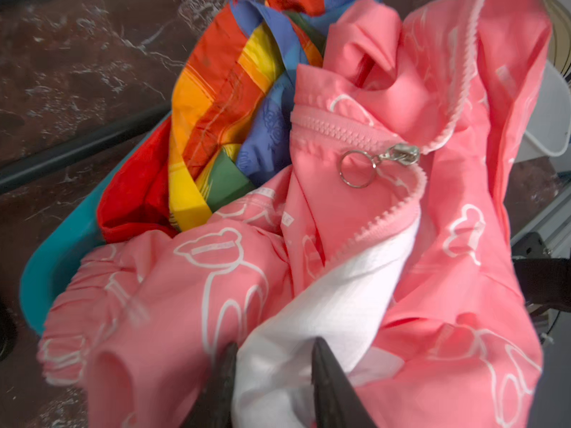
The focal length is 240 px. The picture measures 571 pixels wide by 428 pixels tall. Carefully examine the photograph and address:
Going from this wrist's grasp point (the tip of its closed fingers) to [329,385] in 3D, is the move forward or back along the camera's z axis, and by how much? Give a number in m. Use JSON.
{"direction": "back", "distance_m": 0.024}

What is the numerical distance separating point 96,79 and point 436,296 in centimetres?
35.3

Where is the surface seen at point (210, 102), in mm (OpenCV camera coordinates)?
(-50, -69, 155)

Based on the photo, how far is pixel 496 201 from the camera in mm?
167

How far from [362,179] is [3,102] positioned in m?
0.339

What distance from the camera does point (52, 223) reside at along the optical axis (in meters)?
0.219

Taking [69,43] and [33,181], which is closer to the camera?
[33,181]

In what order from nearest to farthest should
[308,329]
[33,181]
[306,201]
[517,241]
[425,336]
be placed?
[308,329]
[425,336]
[306,201]
[33,181]
[517,241]

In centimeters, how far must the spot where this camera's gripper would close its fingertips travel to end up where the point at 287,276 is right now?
3.5

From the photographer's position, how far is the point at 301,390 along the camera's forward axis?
3.09 inches

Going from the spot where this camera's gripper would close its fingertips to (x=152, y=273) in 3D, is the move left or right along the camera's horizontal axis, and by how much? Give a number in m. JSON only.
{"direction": "left", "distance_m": 0.052}

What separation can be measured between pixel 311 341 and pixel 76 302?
0.421 ft

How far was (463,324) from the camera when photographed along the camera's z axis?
0.383ft

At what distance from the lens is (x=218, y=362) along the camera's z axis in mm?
80

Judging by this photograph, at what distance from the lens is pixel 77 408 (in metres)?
0.204

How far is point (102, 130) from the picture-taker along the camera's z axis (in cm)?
21.7

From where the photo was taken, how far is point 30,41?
0.235 metres

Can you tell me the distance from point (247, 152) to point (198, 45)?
67 mm

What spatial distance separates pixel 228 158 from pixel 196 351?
11.2 cm

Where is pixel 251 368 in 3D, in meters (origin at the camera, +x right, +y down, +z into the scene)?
(-0.012, 0.049, 0.080)

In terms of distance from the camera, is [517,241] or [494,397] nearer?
[494,397]

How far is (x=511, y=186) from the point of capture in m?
0.449

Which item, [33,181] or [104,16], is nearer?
[33,181]

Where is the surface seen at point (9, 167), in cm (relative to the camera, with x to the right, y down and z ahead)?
(-23.0, -3.6, 18.9)

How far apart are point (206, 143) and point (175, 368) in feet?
0.425

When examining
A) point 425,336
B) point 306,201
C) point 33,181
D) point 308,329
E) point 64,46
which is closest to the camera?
point 308,329

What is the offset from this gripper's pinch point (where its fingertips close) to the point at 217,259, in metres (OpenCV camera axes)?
(-0.026, -0.031, 0.009)
